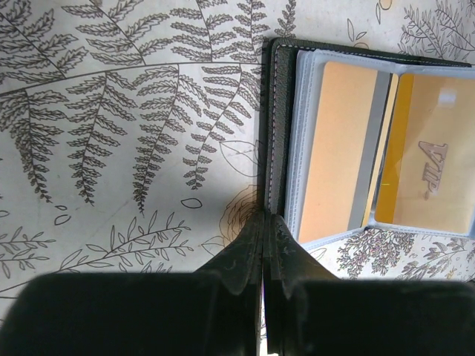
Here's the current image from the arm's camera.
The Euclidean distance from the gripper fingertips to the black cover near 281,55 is 2.9 inches.
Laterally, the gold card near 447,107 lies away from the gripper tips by 3.7 inches to the right.
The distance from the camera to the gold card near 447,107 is 6.5 inches.
